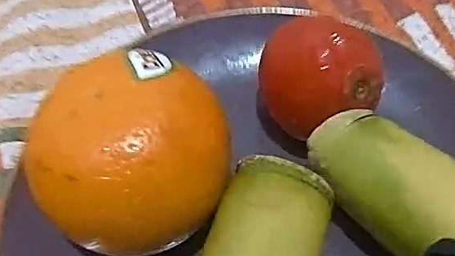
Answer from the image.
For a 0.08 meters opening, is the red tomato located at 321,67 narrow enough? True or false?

True.

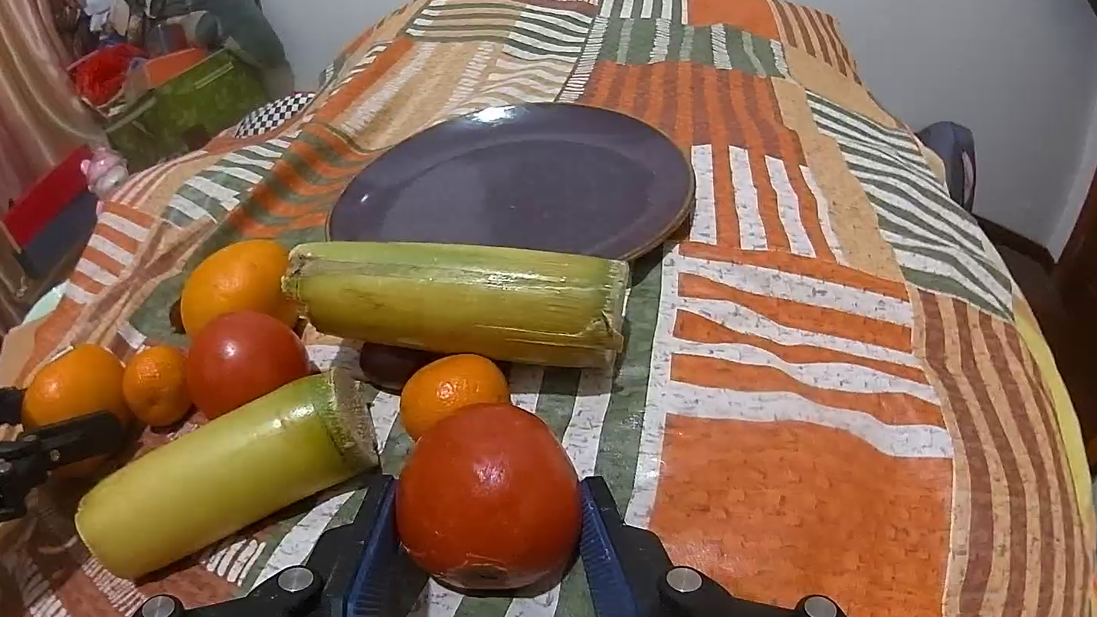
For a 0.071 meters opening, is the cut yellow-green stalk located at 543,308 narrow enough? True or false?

True.

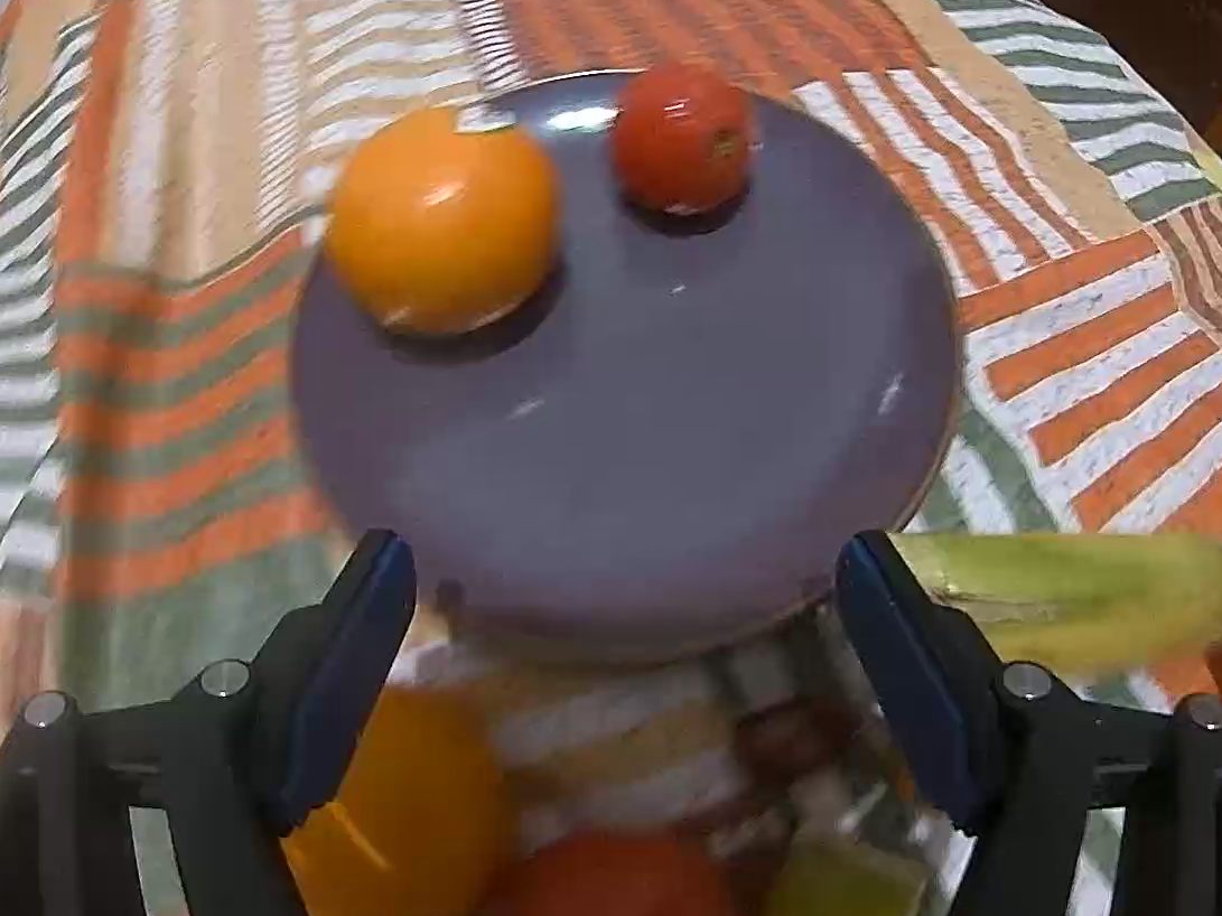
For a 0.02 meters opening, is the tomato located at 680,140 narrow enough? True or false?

False.

